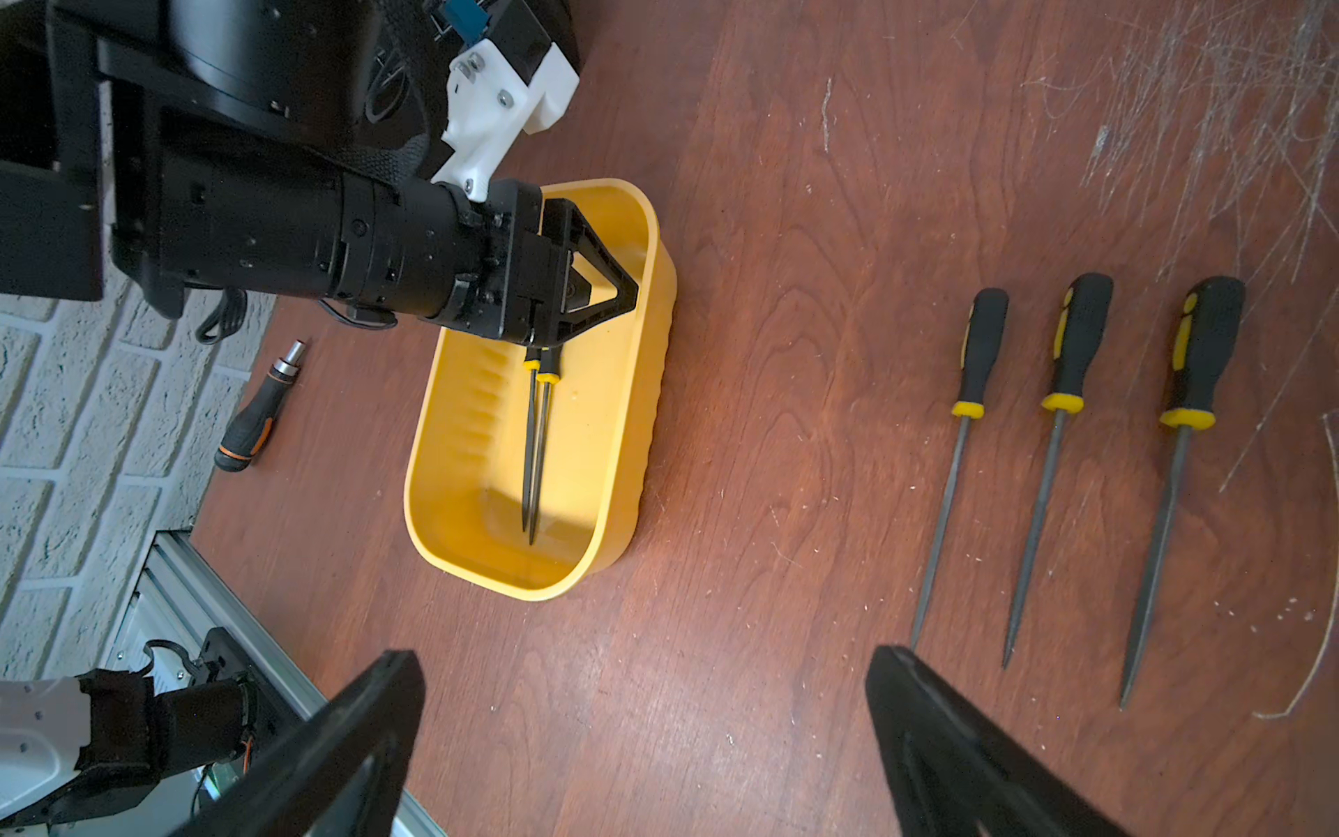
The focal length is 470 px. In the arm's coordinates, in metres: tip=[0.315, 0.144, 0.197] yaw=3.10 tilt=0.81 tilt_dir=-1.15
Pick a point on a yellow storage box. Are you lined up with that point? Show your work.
Yellow storage box: at (462, 480)
Spot straight below the gripper: (794, 591)
Offset right in the picture ≈ -0.236 m
Offset up in the picture ≈ 0.063 m
Picture right, in the arm's axes = (cos(yaw), sin(yaw)) = (cos(3.10), sin(3.10)) = (-0.999, 0.042)
Picture up, in the arm's axes = (-sin(yaw), cos(yaw)) = (-0.042, -0.999)
Move = offset right * picture right + offset up * picture up = -0.236 * (-0.999, 0.042) + 0.063 * (-0.042, -0.999) = (0.233, -0.073) m
New position = tip + move = (0.315, 0.144) + (0.233, -0.073) = (0.548, 0.071) m
Distance to move = sqrt(0.233^2 + (-0.073)^2) = 0.244 m
Lined up (within 0.02 m)? 0.244 >= 0.02, so no
